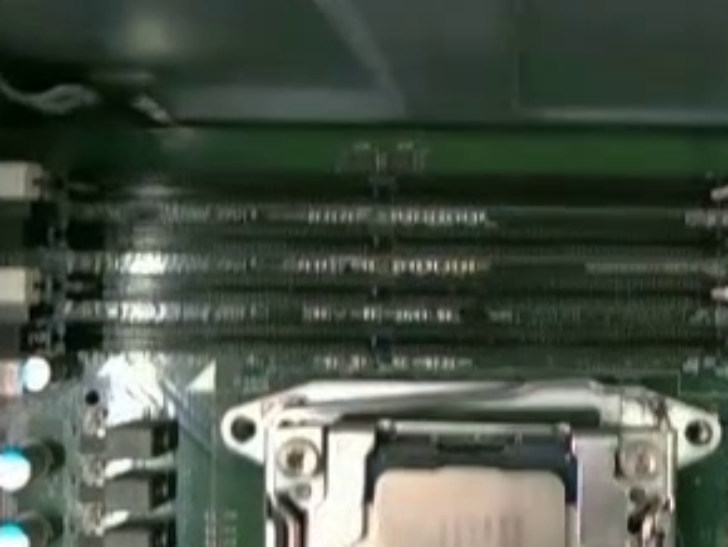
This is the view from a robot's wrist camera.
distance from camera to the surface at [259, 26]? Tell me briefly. I'd say 14.5 cm.
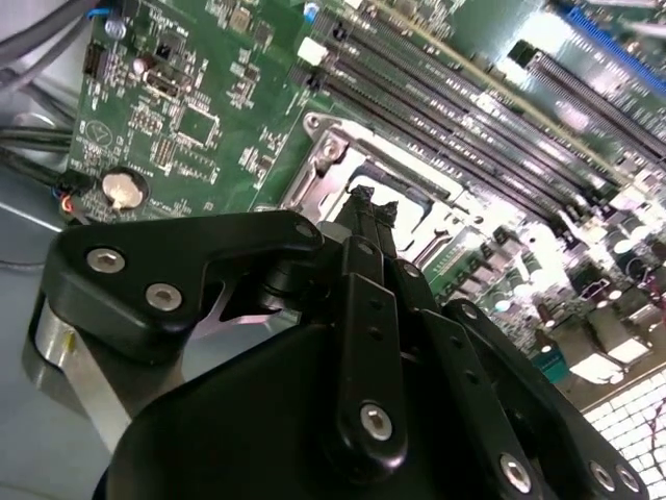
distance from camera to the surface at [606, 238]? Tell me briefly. I'd say 20.6 cm.
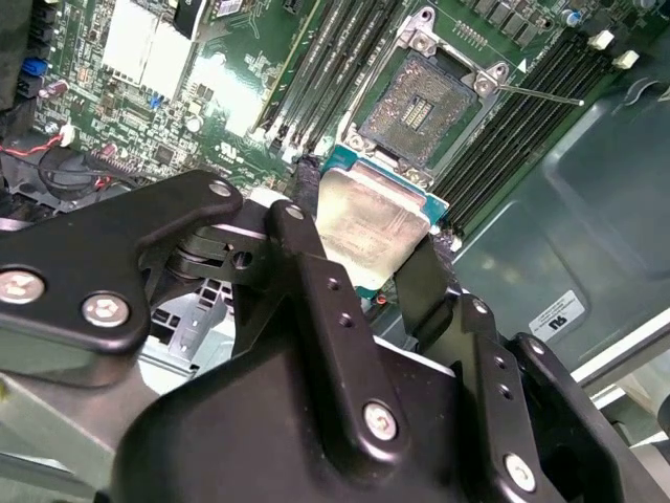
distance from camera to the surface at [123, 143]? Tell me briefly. I'd say 28.3 cm.
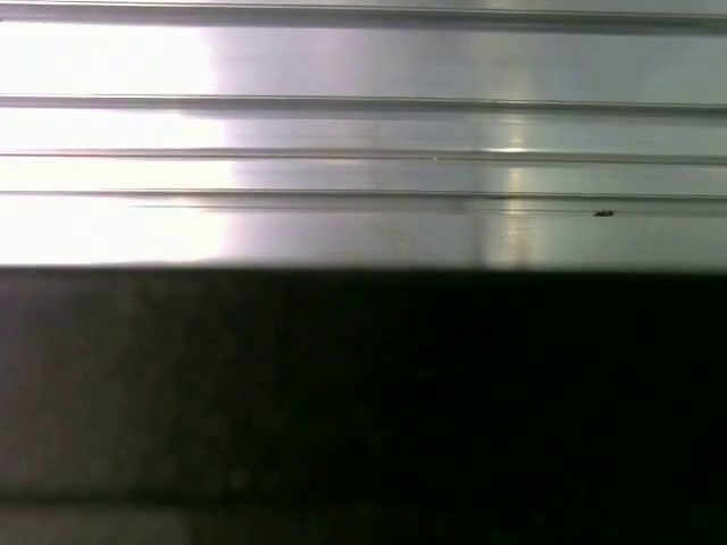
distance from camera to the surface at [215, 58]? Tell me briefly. I'd say 19.1 cm.
